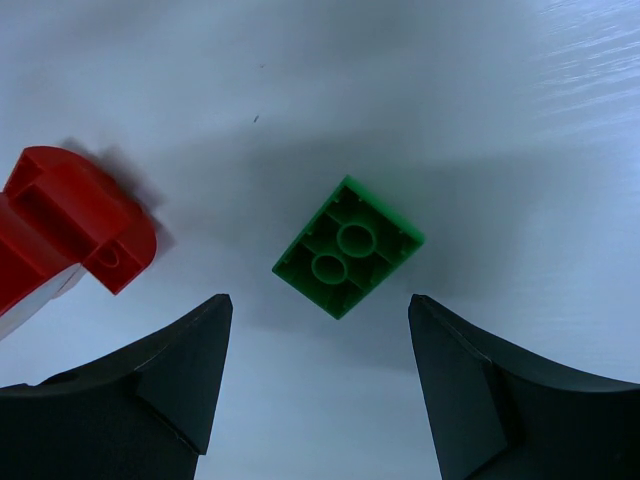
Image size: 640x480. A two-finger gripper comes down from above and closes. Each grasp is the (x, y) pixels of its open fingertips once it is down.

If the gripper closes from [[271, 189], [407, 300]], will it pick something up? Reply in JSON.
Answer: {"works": true}

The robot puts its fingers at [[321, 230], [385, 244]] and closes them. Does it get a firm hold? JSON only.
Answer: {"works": false, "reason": "too_narrow"}

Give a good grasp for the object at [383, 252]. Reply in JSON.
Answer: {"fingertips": [[292, 187], [409, 278]]}

